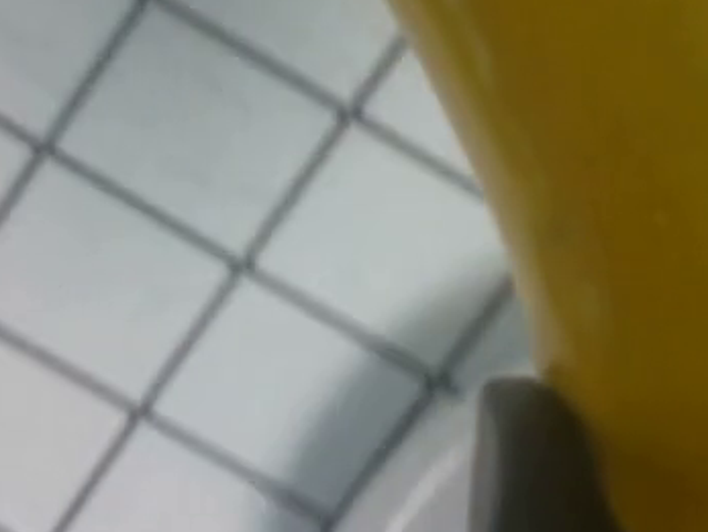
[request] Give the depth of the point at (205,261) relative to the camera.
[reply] ~25.2 cm.
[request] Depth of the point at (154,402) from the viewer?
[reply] ~25.6 cm.
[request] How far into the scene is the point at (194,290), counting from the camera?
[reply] ~25.3 cm.
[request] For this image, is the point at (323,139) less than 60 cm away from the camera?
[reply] Yes.
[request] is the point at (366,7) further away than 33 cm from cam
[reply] No.
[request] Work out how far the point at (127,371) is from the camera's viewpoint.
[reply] ~25.5 cm.
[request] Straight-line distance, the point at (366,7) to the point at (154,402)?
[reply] ~9.2 cm.
